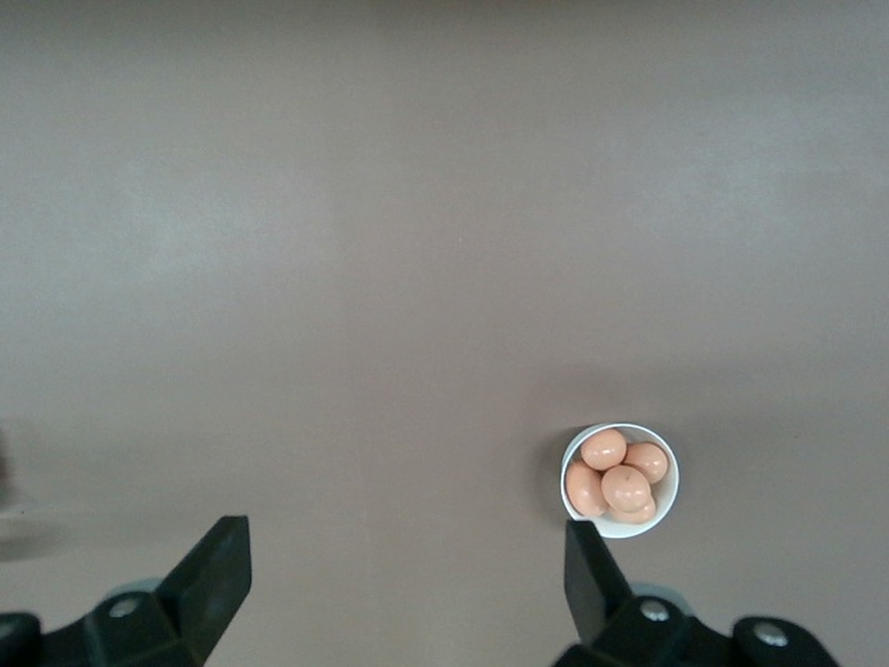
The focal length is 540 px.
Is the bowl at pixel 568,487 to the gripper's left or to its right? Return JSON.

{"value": "right"}

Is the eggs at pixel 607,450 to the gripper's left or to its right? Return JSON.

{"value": "right"}

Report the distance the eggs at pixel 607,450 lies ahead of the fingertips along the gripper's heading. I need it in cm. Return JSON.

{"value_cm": 35.3}

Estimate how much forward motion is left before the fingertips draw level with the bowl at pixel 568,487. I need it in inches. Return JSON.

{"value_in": 14.4}

